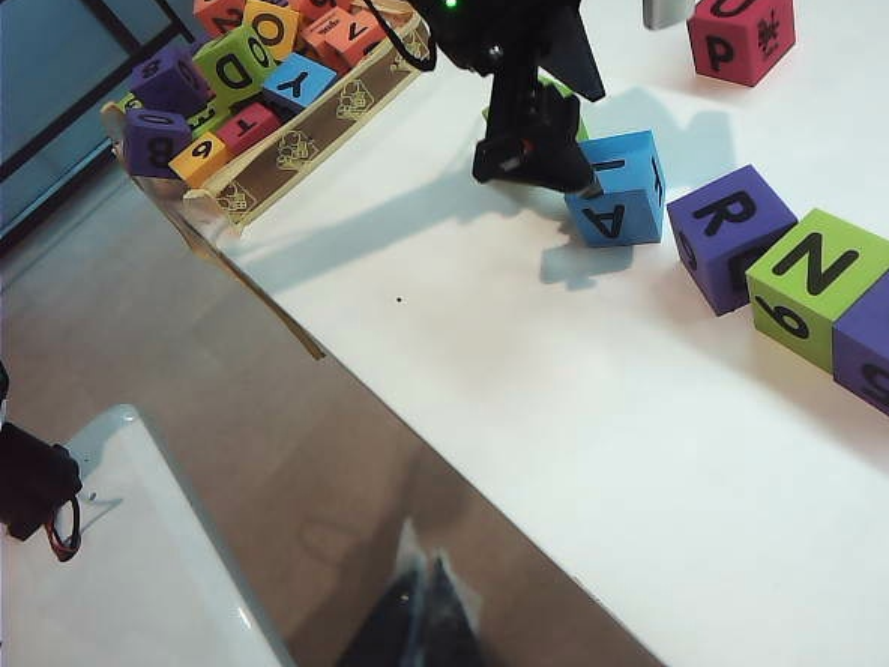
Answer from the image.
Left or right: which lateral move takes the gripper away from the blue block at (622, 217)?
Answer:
Left
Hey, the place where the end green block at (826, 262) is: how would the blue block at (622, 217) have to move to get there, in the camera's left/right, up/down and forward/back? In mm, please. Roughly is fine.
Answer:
Right 78 millimeters, then down 34 millimeters, then back 95 millimeters
